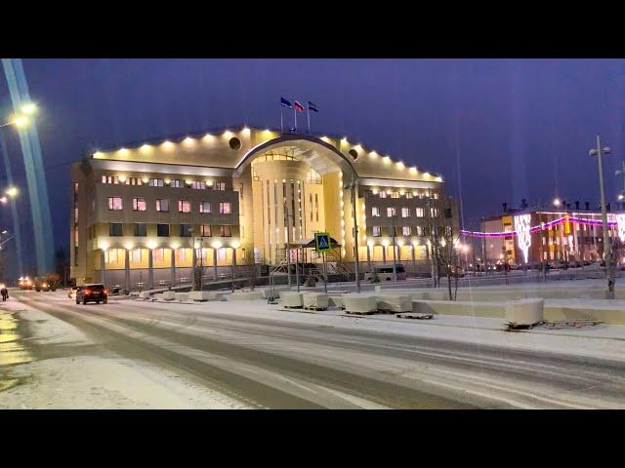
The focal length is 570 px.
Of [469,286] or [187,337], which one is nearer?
[187,337]

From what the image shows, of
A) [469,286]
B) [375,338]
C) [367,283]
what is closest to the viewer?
[375,338]

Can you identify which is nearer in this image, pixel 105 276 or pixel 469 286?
pixel 469 286

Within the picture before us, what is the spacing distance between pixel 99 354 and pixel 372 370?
707cm

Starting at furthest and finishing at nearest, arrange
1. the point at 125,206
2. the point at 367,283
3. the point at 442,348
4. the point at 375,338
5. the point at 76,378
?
the point at 125,206
the point at 367,283
the point at 375,338
the point at 442,348
the point at 76,378

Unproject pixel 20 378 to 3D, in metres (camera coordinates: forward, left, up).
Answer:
(10.45, 5.38, -2.67)

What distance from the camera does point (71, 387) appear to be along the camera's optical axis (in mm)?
9305

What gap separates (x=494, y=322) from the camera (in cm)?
1825

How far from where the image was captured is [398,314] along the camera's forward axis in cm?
2169

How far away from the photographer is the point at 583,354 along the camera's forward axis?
1166 cm

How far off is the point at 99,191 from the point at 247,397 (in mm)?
68681

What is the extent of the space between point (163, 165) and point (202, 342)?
6484cm

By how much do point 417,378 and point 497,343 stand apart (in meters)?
5.09

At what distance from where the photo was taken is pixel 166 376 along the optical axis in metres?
10.2

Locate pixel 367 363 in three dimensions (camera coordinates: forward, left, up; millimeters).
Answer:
(11359, -1104, -2588)

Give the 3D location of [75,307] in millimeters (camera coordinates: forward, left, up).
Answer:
(39719, 16564, -5157)

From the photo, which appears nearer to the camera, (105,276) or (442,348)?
(442,348)

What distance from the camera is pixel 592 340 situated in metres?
13.3

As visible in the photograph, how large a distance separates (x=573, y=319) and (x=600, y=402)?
9348 millimetres

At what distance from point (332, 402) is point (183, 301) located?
1471 inches

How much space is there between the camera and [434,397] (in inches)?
316

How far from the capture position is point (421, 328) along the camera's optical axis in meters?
18.1

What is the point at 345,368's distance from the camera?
1084cm
